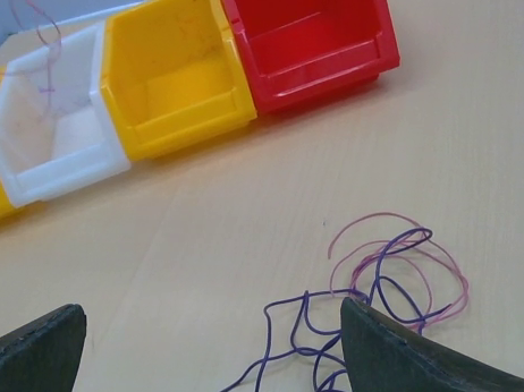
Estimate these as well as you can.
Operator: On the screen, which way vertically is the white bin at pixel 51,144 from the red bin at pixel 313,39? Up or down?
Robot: down
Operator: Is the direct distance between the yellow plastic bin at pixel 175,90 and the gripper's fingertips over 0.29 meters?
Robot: Yes
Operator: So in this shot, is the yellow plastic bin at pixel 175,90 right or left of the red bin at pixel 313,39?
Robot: left
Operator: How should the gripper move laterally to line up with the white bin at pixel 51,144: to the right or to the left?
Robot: left
